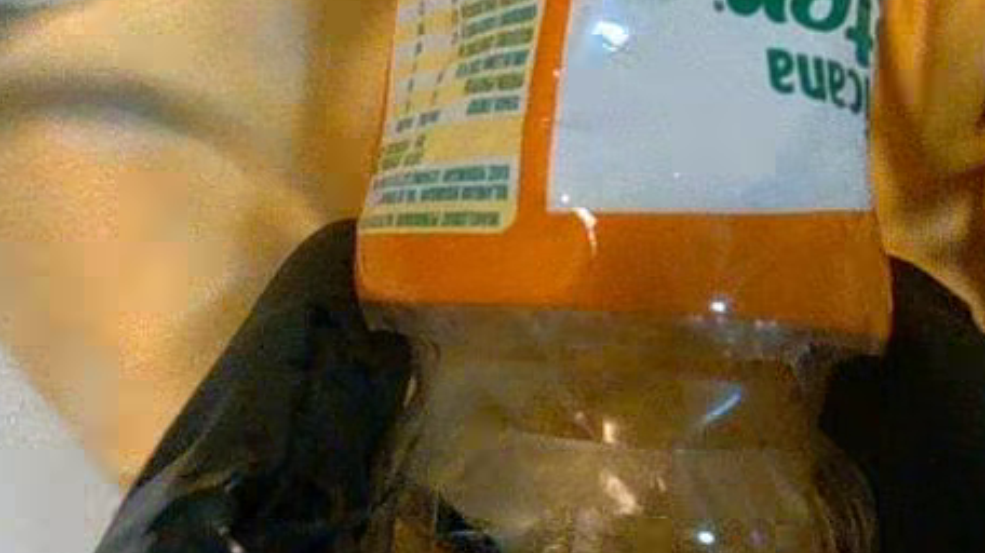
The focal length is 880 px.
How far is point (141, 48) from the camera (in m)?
0.095
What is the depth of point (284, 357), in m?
0.070
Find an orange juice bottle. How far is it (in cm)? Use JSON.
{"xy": [623, 240], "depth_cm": 6.5}
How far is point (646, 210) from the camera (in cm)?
6.5
